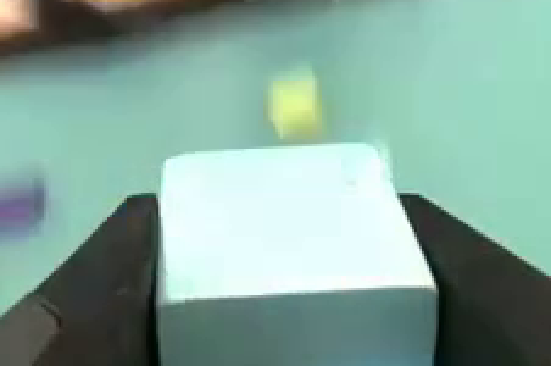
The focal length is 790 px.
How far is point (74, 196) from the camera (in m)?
0.495
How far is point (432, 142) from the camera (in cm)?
45.0
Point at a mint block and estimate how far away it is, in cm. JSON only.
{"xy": [293, 298], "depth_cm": 8.0}
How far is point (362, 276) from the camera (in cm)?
8.1
